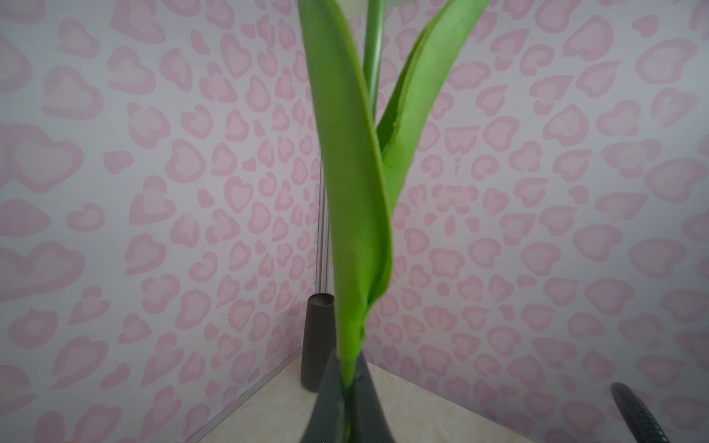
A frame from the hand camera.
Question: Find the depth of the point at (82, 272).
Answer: Around 35.1 centimetres.

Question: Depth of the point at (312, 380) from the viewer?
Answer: Estimated at 61.2 centimetres.

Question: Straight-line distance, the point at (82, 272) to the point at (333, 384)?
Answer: approx 46.2 centimetres

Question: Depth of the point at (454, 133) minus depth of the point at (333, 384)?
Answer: 54.4 centimetres farther.

